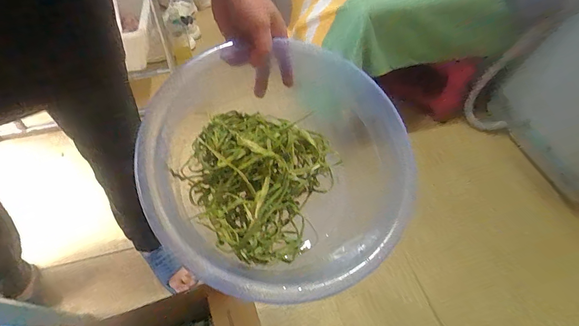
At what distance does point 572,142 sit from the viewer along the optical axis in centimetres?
50.1

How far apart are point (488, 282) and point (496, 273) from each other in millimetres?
37

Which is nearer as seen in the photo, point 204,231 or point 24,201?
point 204,231

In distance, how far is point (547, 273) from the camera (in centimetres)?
75.0

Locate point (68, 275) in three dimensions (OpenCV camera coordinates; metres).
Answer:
(-0.606, 0.308, 0.906)

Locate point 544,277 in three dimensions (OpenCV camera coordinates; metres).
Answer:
(0.579, 0.259, 0.752)

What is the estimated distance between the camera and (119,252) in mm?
976

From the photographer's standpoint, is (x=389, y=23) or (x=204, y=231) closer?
(x=204, y=231)

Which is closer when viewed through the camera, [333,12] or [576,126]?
[576,126]

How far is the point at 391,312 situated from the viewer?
0.816 meters

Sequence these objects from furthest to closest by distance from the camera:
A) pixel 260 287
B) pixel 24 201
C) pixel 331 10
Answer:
pixel 24 201 > pixel 331 10 > pixel 260 287

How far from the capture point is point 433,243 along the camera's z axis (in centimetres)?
101.1

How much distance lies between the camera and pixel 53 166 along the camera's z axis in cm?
124.2

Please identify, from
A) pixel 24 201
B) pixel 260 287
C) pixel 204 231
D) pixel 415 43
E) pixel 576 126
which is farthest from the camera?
pixel 24 201

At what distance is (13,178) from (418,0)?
4.801 ft

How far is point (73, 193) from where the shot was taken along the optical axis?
1.269 metres

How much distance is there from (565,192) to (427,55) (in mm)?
422

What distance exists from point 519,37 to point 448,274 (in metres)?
0.757

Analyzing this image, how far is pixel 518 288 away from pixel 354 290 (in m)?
0.387

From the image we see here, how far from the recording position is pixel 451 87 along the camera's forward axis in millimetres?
753

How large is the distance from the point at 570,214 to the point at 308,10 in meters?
0.884

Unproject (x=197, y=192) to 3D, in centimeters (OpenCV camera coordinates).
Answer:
(-12.6, 4.1, 45.5)

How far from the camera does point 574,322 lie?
671 mm
